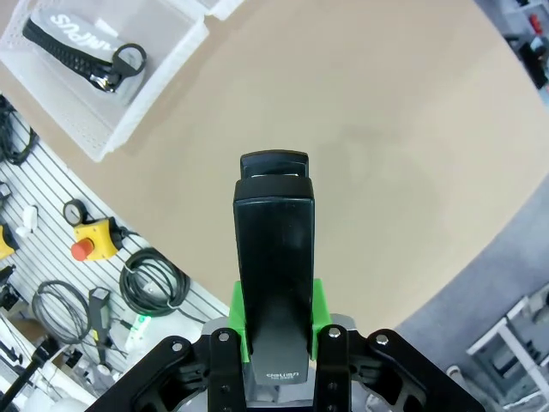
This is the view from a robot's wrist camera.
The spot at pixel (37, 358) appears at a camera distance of 62.3 cm.
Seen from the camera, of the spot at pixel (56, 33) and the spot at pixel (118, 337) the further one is the spot at pixel (118, 337).
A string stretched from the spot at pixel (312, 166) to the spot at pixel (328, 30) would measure 17.9 cm.
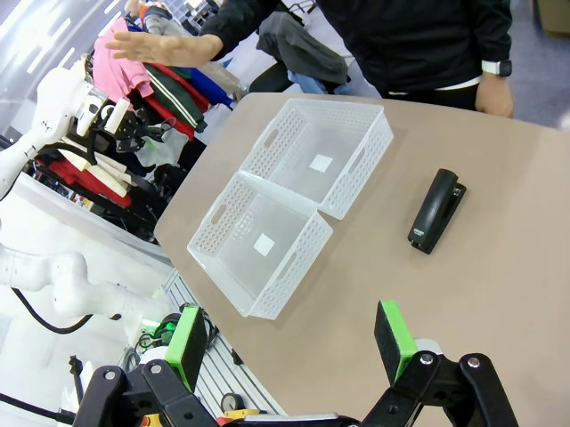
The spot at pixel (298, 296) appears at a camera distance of 54.8 cm.
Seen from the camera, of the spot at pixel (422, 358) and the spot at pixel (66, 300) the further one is the spot at pixel (66, 300).
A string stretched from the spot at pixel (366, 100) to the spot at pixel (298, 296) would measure 45.0 cm.
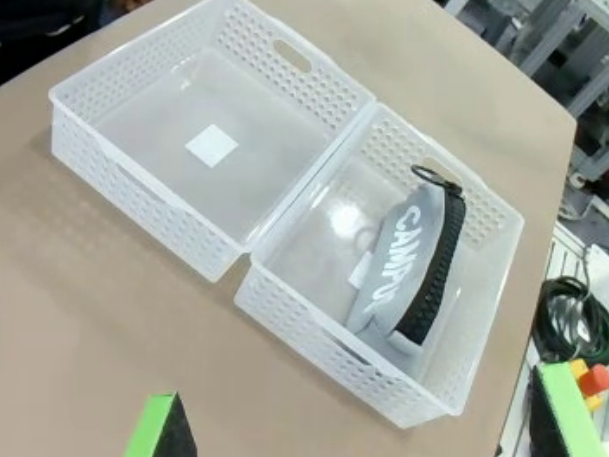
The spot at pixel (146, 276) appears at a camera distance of 51.5 cm.
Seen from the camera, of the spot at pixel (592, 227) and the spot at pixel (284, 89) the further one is the spot at pixel (592, 227).
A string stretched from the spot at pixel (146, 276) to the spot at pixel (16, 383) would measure 14.6 cm.
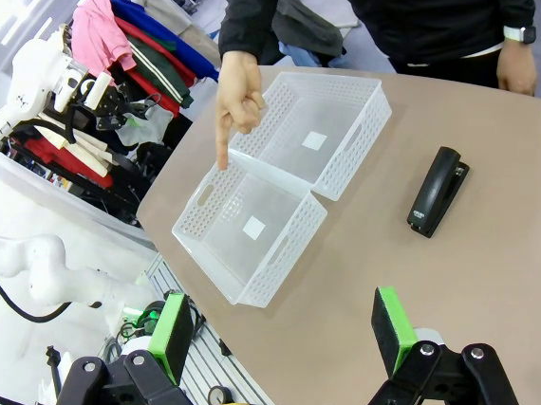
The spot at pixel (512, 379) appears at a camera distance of 27.8 cm.
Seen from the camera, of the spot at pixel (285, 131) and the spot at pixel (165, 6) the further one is the spot at pixel (165, 6).
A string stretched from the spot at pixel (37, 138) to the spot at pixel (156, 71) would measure 85.2 cm.
